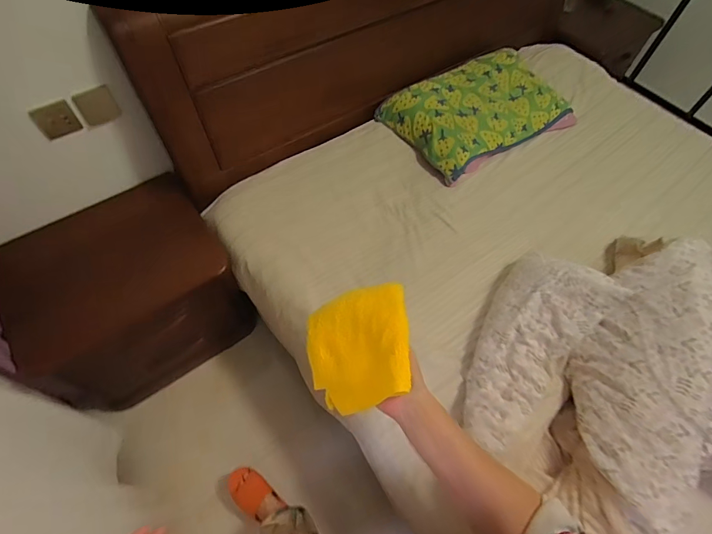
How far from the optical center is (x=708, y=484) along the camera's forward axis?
913mm

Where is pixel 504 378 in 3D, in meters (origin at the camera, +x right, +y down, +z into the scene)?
(0.350, 0.263, 0.928)

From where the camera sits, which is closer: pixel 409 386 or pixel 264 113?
pixel 409 386

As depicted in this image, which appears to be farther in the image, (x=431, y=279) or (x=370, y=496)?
(x=370, y=496)

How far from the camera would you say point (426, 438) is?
1.555 ft

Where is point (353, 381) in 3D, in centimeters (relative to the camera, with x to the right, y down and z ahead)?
(-0.3, 15.3, 52.4)

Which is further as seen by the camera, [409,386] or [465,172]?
[465,172]

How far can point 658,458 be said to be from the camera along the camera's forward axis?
0.761 m

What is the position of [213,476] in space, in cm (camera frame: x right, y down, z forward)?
(-44.8, 65.6, 123.1)

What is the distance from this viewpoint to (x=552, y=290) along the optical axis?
96.1 centimetres

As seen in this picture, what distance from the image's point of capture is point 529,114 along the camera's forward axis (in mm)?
1423

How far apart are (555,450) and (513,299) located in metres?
0.357

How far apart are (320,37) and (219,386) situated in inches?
45.65

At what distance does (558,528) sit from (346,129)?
134.3 centimetres

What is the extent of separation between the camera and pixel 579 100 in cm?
164.3

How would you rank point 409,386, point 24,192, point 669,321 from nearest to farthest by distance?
point 409,386, point 669,321, point 24,192

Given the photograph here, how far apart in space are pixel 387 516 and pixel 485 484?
1.044m

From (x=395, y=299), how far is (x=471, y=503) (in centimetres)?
25.6

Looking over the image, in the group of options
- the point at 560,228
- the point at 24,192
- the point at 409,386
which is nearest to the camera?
the point at 409,386

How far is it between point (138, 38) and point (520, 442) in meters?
1.228

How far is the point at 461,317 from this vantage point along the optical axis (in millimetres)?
1095

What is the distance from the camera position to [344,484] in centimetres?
133.2

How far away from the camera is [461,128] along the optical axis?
1337mm
